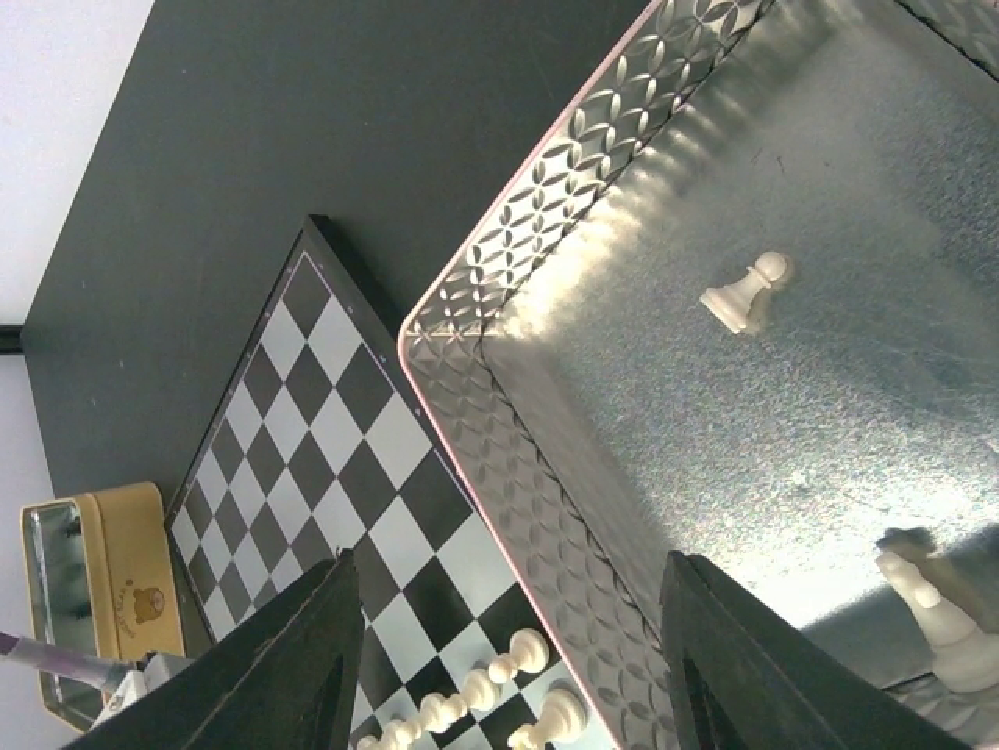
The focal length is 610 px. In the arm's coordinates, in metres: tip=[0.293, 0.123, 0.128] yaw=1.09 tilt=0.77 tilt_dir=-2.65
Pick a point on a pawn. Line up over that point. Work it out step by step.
Pawn: at (528, 655)
Going straight down, the gripper lands at: (747, 470)
Offset right in the picture ~ -0.070 m
Offset up in the picture ~ -0.074 m
Picture right, in the arm's axes = (cos(yaw), sin(yaw)) = (cos(1.09), sin(1.09)) = (0.462, 0.887)
Picture up, in the arm's axes = (-sin(yaw), cos(yaw)) = (-0.887, 0.462)
Move = offset right * picture right + offset up * picture up = -0.070 * (0.462, 0.887) + (-0.074) * (-0.887, 0.462) = (0.033, -0.096) m
New position = tip + move = (0.293, 0.123) + (0.033, -0.096) = (0.326, 0.027) m
Length of the move = sqrt(0.033**2 + (-0.096)**2) = 0.102 m
Lined up before moving (within 0.02 m)? 0.102 >= 0.02, so no
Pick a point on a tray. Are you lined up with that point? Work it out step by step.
Tray: at (618, 430)
Going straight down, the gripper lands at: (747, 470)
Offset right in the picture ~ -0.044 m
Offset up in the picture ~ 0.009 m
Picture right, in the arm's axes = (cos(yaw), sin(yaw)) = (cos(1.09), sin(1.09)) = (0.462, 0.887)
Picture up, in the arm's axes = (-sin(yaw), cos(yaw)) = (-0.887, 0.462)
Move = offset right * picture right + offset up * picture up = -0.044 * (0.462, 0.887) + 0.009 * (-0.887, 0.462) = (-0.028, -0.035) m
New position = tip + move = (0.293, 0.123) + (-0.028, -0.035) = (0.265, 0.088) m
Length of the move = sqrt((-0.028)**2 + (-0.035)**2) = 0.045 m
Lined up (within 0.02 m)? 0.045 >= 0.02, so no
